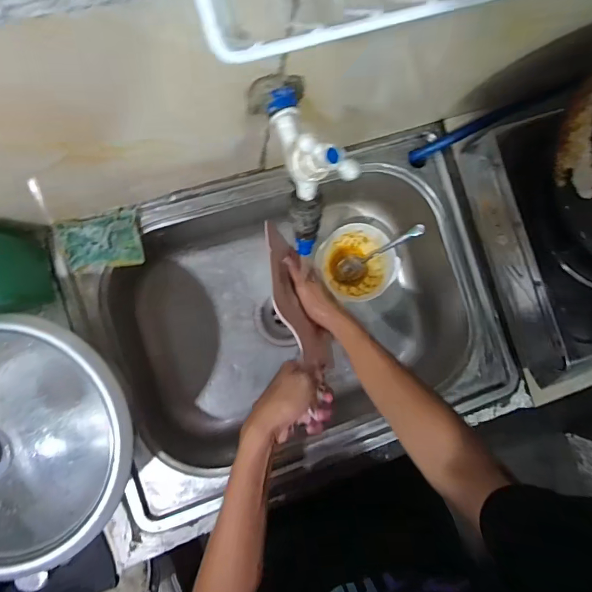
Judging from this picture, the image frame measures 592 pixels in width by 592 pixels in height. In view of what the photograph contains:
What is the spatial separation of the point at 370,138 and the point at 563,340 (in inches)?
14.64

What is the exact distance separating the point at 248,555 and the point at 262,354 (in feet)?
1.244

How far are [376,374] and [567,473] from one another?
1346 millimetres

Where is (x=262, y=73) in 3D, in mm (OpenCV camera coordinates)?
(-28, -188, 356)

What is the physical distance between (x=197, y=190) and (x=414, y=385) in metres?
0.385

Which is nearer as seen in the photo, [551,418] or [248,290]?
[248,290]

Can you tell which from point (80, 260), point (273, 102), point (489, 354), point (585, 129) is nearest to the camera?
point (273, 102)

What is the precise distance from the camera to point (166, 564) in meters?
0.836

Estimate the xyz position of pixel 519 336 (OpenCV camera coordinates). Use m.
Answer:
(0.335, 0.060, 0.633)

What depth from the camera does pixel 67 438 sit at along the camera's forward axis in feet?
1.845

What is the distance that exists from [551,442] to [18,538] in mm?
1549

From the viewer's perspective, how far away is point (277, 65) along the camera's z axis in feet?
1.153

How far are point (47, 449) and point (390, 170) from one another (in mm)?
611

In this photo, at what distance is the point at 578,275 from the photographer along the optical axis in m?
0.562

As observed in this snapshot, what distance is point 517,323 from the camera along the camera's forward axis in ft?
2.055

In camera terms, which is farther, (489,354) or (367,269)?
(367,269)

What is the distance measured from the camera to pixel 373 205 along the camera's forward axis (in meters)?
0.748

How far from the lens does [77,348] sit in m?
0.431

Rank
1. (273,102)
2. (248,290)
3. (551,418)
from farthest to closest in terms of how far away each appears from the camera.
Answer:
(551,418) → (248,290) → (273,102)

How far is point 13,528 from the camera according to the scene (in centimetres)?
49.9

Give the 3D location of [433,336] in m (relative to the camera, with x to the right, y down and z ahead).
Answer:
(0.247, 0.073, 0.756)

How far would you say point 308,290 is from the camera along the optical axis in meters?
0.568

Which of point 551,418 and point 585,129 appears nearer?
point 585,129
